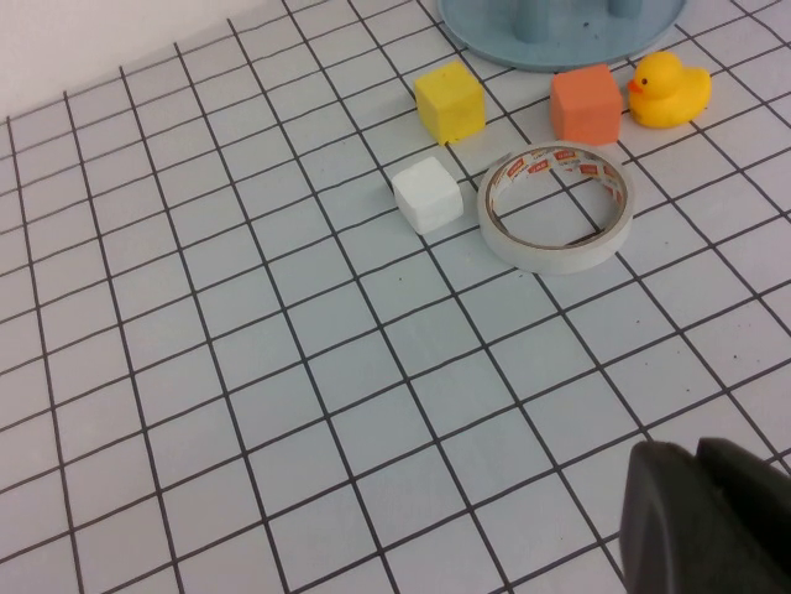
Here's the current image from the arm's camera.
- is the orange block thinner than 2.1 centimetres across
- No.
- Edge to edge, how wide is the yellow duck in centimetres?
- 4.9 centimetres wide.
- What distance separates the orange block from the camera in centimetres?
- 47.1 centimetres from the camera.
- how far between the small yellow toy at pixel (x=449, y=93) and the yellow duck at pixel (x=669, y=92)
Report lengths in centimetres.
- Looks like 13.9 centimetres.
